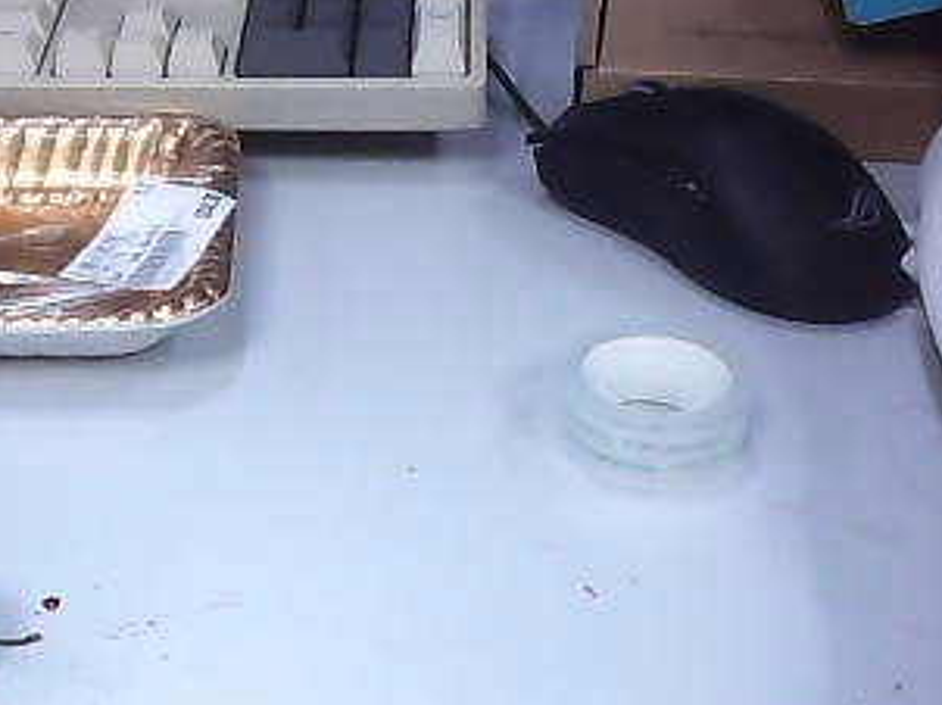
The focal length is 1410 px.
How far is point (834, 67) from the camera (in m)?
0.483
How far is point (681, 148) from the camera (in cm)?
42.3
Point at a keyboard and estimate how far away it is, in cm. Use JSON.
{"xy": [301, 7], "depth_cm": 50.2}
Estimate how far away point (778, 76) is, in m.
0.478
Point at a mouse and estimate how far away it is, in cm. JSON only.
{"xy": [728, 185], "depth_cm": 41.1}
